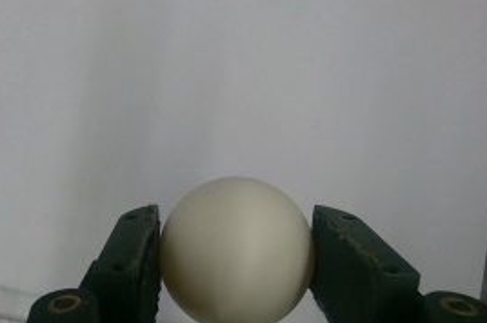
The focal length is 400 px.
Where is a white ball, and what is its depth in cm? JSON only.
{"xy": [237, 247], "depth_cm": 7.9}
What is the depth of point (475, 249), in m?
0.279
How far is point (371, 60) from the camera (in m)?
0.296
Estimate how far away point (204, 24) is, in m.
0.320
